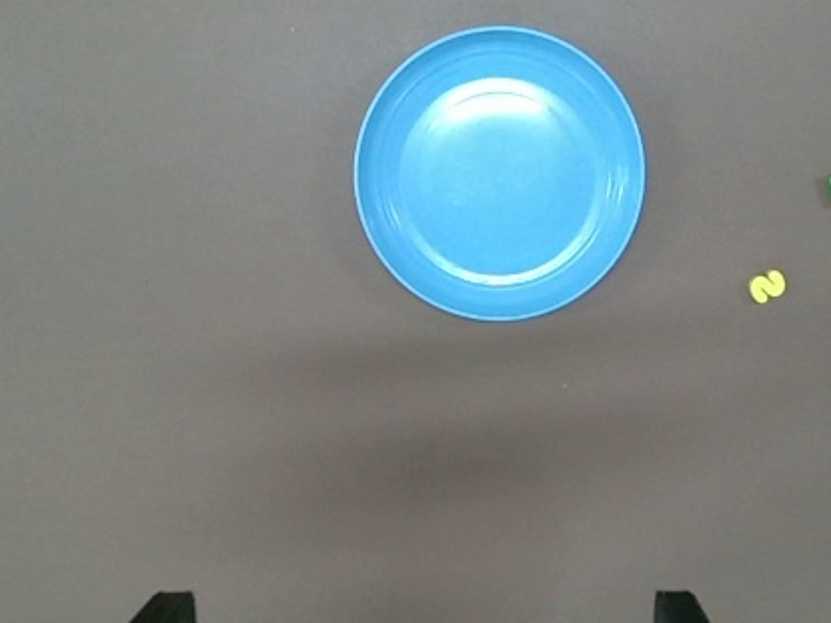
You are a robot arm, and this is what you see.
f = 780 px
<question>In this picture, the blue plate at (499, 155) is left of the gripper or right?</question>
<answer>Right.</answer>
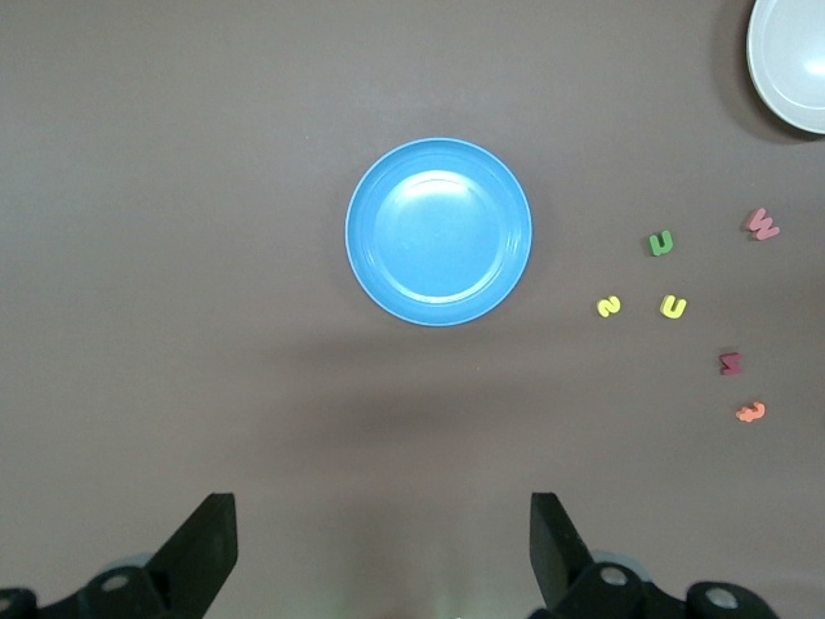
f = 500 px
<question>In this picture, the blue plate at (440, 228) is left of the gripper or right?</question>
<answer>Right.</answer>
